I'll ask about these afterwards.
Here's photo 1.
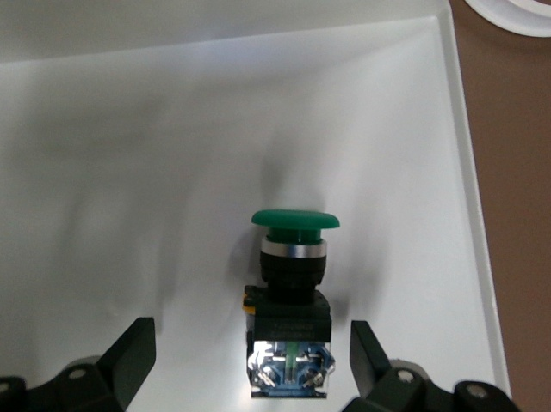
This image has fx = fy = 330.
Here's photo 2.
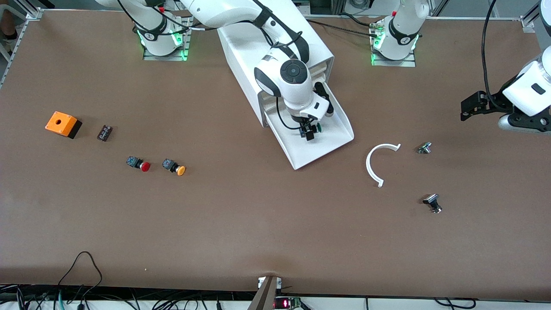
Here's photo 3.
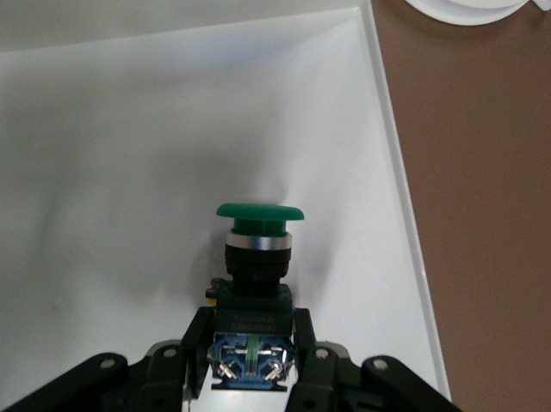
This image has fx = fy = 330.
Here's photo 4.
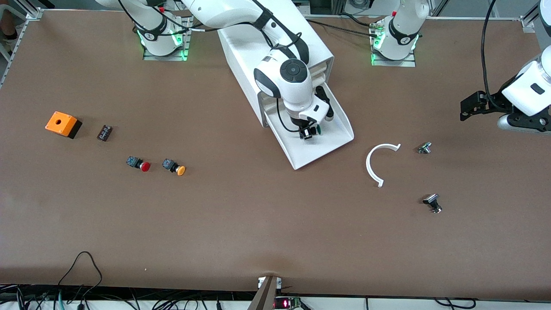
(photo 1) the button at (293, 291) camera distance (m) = 0.143
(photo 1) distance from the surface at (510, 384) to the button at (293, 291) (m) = 0.222
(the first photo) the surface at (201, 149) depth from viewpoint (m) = 0.171
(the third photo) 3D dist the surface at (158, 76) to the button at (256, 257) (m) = 0.114
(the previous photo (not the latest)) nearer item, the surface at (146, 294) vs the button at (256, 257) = button at (256, 257)
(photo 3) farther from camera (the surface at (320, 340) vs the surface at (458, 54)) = surface at (458, 54)
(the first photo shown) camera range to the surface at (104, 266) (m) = 0.165
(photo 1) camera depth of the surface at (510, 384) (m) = 0.248
